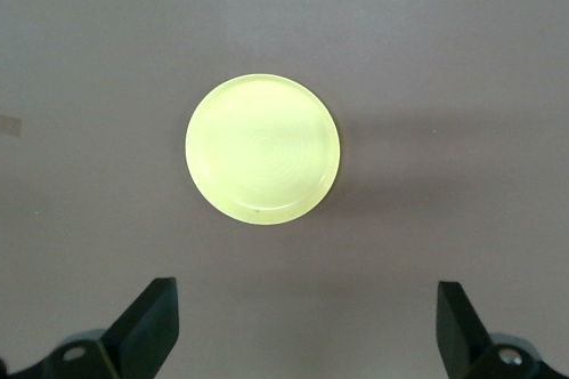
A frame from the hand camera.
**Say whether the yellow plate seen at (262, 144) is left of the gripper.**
Yes.

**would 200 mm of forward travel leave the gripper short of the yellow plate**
Yes.

